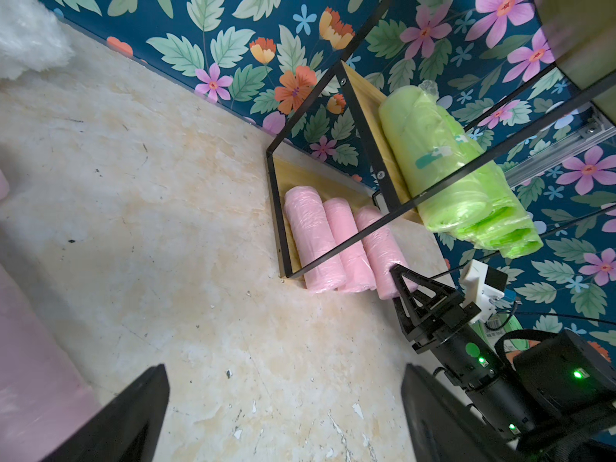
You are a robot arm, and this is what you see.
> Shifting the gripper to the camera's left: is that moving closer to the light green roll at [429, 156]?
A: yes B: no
B
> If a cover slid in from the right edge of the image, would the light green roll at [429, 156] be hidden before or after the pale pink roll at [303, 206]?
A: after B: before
B
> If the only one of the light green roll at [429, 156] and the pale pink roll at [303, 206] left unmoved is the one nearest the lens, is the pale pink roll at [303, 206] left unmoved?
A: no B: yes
A
